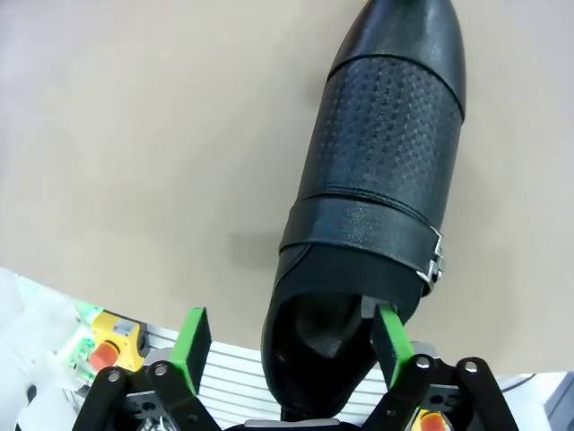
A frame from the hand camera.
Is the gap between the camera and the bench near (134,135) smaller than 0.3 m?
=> yep
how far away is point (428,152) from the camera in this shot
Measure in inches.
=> Estimated at 5.4 in.
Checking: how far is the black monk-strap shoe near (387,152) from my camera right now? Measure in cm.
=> Roughly 13.6 cm from the viewpoint.
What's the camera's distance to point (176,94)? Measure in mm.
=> 203 mm.
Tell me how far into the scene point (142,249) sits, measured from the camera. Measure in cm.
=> 24.9 cm or so.
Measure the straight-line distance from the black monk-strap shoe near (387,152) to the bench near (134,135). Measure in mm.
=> Estimated: 179 mm.
